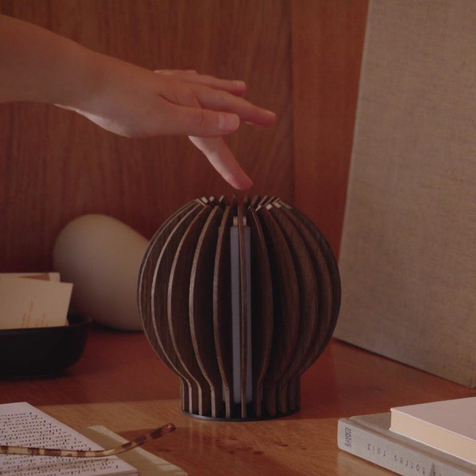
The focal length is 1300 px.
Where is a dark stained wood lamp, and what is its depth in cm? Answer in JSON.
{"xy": [238, 303], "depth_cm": 114.2}
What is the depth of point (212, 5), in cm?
168.4
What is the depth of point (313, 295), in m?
1.150
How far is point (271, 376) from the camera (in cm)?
115.8
